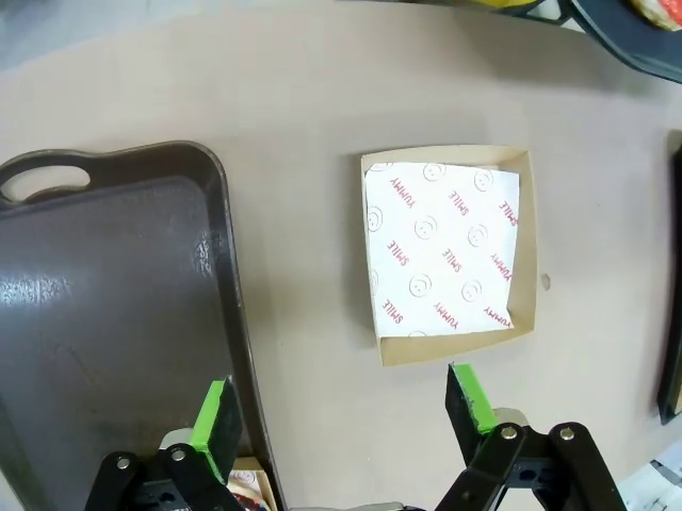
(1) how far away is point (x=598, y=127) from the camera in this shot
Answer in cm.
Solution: 29.8 centimetres from the camera.
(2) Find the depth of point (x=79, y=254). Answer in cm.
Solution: That's 23.7 centimetres.
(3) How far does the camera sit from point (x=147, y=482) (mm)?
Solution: About 79 millimetres.
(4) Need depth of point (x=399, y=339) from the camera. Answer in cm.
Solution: Point (x=399, y=339) sits about 28.2 centimetres away.
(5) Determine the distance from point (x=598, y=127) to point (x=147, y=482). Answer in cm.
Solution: Around 41.4 centimetres.
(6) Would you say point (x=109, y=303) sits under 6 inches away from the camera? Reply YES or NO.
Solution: NO
